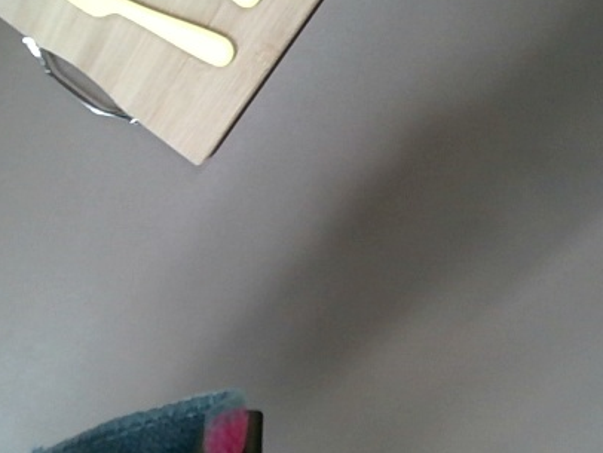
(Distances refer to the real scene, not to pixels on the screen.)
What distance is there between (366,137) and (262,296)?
173 mm

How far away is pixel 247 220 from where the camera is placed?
0.494 m

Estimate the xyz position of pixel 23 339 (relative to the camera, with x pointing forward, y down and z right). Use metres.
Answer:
(0.596, 0.120, -0.297)

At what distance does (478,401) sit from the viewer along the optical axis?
0.524 m

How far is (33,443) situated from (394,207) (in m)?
0.515

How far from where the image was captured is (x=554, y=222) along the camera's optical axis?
0.449 metres

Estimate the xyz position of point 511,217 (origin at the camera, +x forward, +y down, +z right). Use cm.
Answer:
(45.3, -0.7, 16.2)

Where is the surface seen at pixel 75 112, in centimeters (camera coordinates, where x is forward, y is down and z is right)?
(48.0, -9.7, -19.3)

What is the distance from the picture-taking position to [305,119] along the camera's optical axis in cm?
45.1

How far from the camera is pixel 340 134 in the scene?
1.477ft

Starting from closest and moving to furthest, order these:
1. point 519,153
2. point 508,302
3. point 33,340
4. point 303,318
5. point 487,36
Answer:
1. point 487,36
2. point 519,153
3. point 508,302
4. point 303,318
5. point 33,340

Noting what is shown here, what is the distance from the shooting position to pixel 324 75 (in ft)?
1.427

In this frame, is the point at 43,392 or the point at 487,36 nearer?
the point at 487,36

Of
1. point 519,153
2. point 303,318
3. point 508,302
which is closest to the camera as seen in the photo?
point 519,153

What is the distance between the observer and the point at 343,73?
432mm

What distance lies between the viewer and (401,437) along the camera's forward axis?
0.555 meters

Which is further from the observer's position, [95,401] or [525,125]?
[95,401]

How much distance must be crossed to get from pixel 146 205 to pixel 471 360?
0.317 meters

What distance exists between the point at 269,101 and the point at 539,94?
7.76 inches

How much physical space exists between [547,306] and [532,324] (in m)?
0.020

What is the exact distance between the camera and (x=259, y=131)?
1.513ft

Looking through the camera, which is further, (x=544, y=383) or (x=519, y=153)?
(x=544, y=383)

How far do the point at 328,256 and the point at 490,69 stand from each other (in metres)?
0.193
